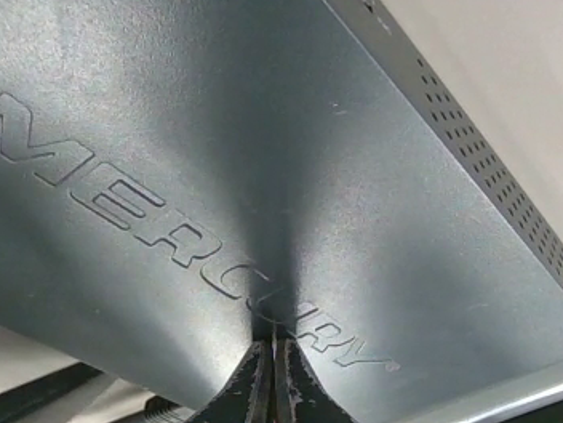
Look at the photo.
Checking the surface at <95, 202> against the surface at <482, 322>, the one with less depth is the surface at <95, 202>.
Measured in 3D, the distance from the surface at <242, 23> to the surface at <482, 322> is four inches.
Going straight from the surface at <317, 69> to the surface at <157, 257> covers two inches.
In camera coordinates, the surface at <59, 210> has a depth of four inches.
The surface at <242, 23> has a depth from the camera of three inches.
